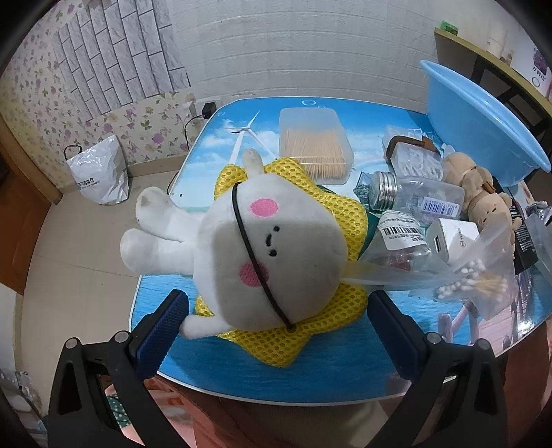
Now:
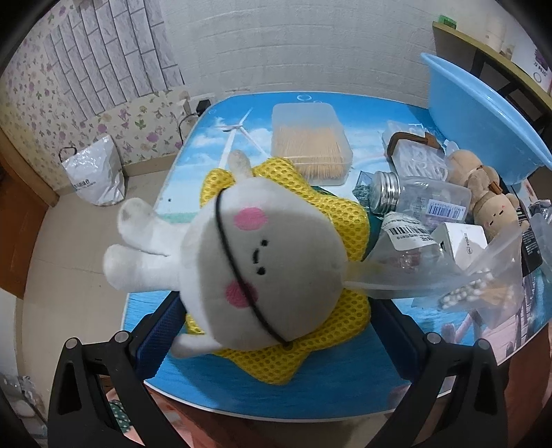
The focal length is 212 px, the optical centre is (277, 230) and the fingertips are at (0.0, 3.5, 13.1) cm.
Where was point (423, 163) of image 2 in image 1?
[420, 164]
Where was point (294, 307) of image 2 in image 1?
[298, 286]
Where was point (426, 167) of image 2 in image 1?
[423, 168]
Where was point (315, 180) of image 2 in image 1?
[319, 179]
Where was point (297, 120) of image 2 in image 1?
[302, 124]
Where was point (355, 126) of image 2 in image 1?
[357, 130]
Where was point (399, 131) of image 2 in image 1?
[397, 135]
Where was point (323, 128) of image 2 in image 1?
[326, 131]
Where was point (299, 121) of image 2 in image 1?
[304, 124]
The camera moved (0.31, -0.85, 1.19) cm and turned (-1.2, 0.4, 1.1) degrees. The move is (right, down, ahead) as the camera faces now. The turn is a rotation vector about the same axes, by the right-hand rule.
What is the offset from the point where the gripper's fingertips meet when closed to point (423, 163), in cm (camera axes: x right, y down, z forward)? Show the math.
Same point in image 1: (420, 164)
Lens distortion: too large to triangulate
Depth ≈ 14.5 cm
Right of the camera ≈ 12.6 cm
Down from the camera ≈ -5.9 cm
From the fingertips = (right, down, depth) - fingertips = (12.6, -5.9, 14.5) - (0.0, 3.5, 13.1) = (12.6, -9.4, 1.4) cm
Between the fingers? no
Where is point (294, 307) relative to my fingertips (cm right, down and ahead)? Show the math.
Same point in image 1: (298, 286)
Lens distortion: too large to triangulate
Depth ≈ 8.2 cm
Right of the camera = (x - centre x) · depth / focal length = (294 - 277) · 8.2 / 212 = 0.7 cm
Down from the camera = (y - centre y) · depth / focal length = (307 - 230) · 8.2 / 212 = 3.0 cm
From the fingertips = (right, down, depth) - fingertips = (0.7, 3.0, 8.2) - (0.0, 3.5, 13.1) = (0.7, -0.5, -4.9) cm
Between the fingers? maybe
